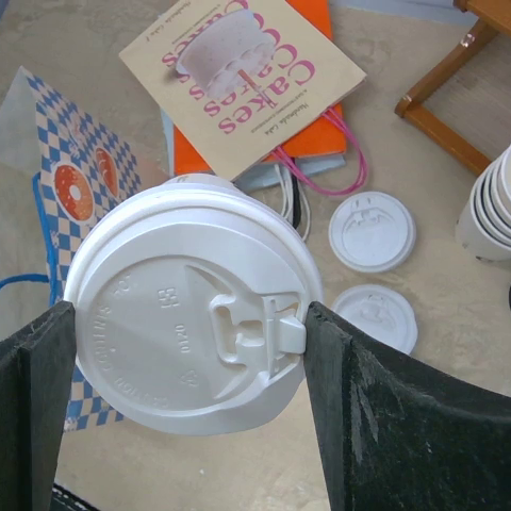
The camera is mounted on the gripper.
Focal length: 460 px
gripper aperture needed for the white lid near (x=373, y=226)? Answer in a sentence.
Answer:
The breadth of the white lid near (x=373, y=226) is about 3.5 inches.
Between the white lid near (x=373, y=226) and the checkered paper bag near (x=46, y=138), how far is it? Answer in a sentence.
Answer:
As the crow flies, the checkered paper bag near (x=46, y=138) to the white lid near (x=373, y=226) is 13.6 inches.
